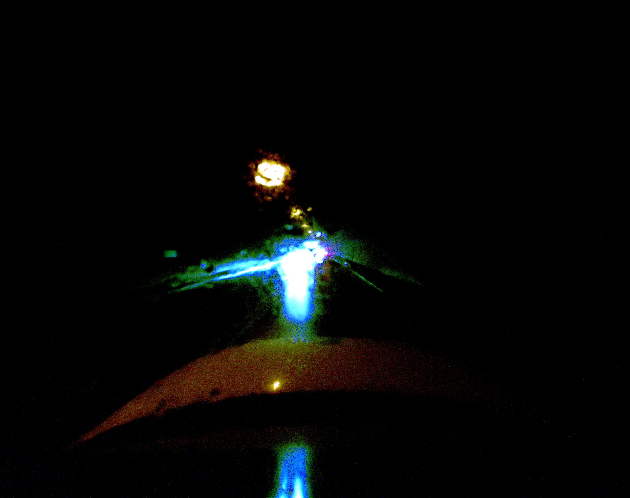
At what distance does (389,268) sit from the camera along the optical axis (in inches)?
466

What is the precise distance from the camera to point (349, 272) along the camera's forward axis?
15188 millimetres

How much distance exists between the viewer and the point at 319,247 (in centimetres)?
2873

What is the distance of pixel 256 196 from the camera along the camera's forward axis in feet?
49.8

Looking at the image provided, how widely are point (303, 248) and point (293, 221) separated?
15.3 ft

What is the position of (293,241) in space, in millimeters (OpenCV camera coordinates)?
(-8029, -1975, 71948)

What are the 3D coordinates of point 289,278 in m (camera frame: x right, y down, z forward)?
(-1.57, 1.60, 12.30)

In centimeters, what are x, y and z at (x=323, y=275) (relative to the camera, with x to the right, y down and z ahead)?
(47, 329, 2865)

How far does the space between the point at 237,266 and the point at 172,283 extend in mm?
8158

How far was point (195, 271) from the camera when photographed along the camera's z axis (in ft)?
41.6

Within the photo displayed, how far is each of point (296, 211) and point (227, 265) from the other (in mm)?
7967

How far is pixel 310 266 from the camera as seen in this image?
94.1ft

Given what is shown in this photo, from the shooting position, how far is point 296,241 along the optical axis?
72.2 meters

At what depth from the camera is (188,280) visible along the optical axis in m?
11.5

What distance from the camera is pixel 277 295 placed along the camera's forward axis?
26.3 ft
